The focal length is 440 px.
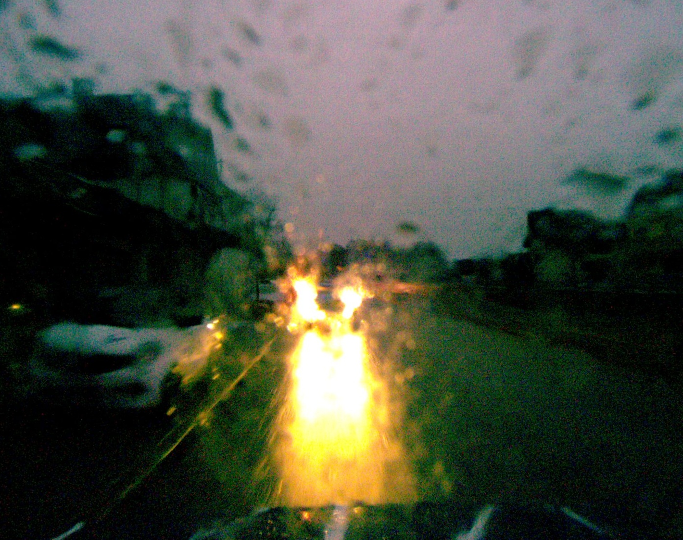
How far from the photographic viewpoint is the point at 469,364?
343 inches

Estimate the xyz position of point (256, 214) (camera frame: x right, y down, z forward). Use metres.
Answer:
(-3.39, -2.16, 17.42)

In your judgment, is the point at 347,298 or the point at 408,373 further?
the point at 347,298

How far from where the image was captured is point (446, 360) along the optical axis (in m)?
9.25

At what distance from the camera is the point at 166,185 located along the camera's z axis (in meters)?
16.6

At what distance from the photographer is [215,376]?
6.95 m

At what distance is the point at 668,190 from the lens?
3500 centimetres

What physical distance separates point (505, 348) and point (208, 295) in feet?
47.6

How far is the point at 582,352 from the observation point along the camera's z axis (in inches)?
357

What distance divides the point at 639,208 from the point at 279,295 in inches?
1328

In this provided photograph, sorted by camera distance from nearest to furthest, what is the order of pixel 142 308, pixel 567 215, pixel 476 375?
1. pixel 142 308
2. pixel 476 375
3. pixel 567 215

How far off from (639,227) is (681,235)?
454 centimetres

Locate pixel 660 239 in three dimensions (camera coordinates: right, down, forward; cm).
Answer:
(2539, -233, 3510)

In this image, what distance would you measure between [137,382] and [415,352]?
7.04m

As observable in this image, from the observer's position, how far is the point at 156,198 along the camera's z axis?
1665 cm

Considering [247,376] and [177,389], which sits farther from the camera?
[247,376]

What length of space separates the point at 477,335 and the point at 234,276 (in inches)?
979

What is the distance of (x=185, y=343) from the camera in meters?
5.58

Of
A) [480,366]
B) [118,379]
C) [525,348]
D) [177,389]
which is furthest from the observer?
[525,348]

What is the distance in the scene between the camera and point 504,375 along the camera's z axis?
7.69m

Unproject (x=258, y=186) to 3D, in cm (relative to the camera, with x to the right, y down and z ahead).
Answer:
(-344, -335, 1808)

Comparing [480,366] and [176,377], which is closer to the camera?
[176,377]

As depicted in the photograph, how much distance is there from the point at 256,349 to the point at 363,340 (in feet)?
10.5
